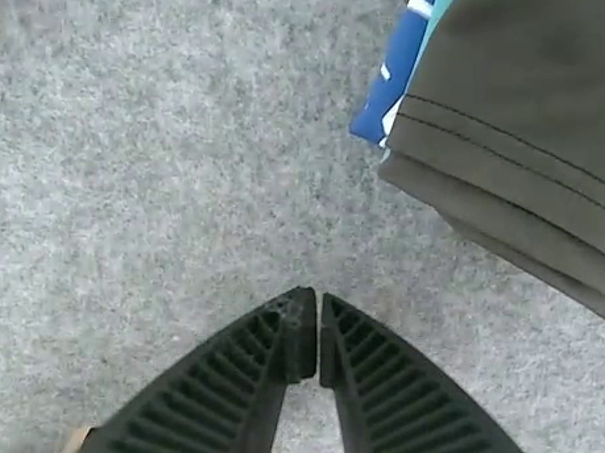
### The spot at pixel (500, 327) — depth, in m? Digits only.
0.255

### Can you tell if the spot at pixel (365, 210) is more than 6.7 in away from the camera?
Yep.

